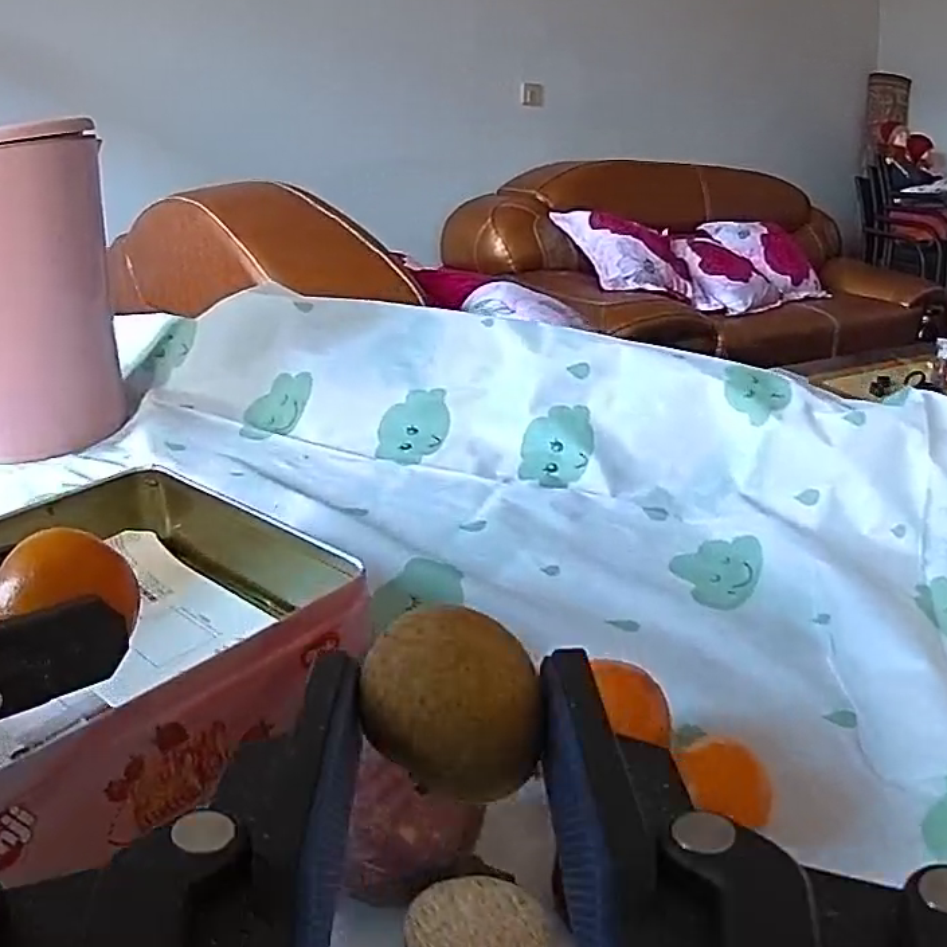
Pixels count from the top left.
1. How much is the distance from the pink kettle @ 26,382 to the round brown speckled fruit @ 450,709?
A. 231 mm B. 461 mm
B. 461 mm
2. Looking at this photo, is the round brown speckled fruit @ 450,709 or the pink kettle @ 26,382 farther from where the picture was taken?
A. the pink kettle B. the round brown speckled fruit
A. the pink kettle
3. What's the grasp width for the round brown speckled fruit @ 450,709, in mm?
24 mm.
